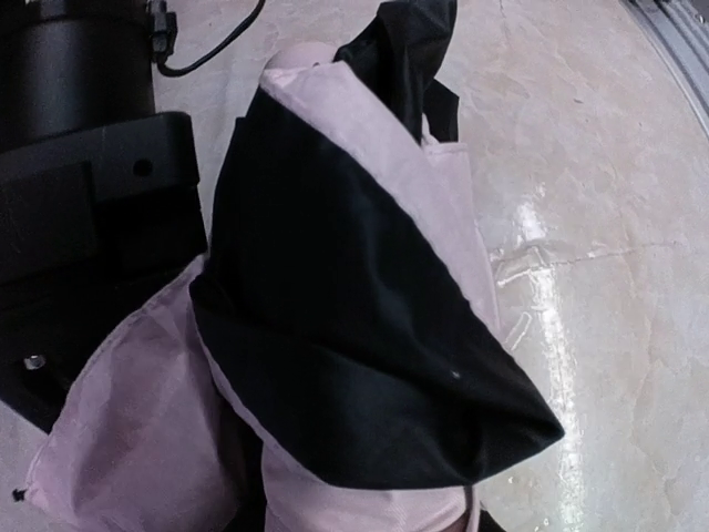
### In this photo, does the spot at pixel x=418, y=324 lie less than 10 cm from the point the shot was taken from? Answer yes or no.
Yes.

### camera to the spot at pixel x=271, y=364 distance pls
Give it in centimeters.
Close to 6.2 cm.

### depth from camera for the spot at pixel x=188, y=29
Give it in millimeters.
The spot at pixel x=188, y=29 sits about 197 mm away.

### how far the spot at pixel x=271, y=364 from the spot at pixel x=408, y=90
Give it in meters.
roughly 0.058 m

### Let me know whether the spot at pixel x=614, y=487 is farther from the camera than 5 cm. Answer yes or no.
Yes.

